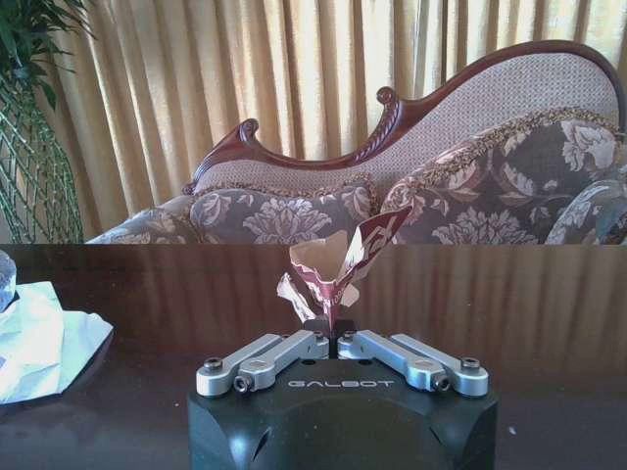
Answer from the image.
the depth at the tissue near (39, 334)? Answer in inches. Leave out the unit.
9.0
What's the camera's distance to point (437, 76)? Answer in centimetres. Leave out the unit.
184.6
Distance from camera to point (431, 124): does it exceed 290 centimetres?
no
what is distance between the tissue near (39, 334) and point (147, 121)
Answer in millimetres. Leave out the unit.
2244
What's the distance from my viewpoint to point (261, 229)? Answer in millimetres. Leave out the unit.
1377
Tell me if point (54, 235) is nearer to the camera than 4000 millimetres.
yes
